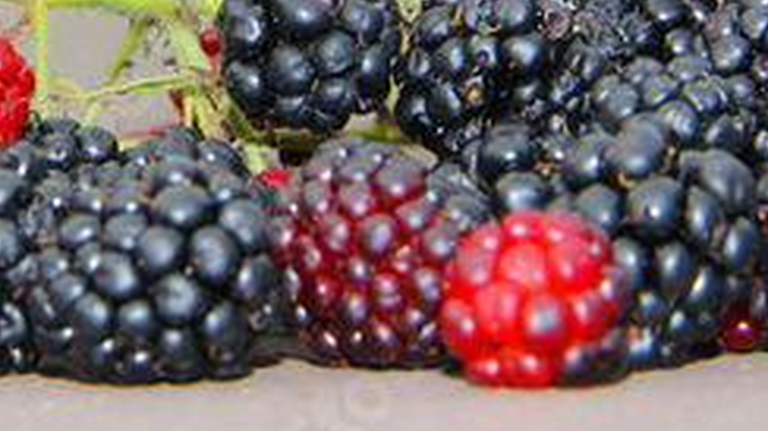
The red berry seen at (366, 253) has a width of 2.0 centimeters.
The width of the ripe black blackberry seen at (152, 268) is 2.2 centimeters.
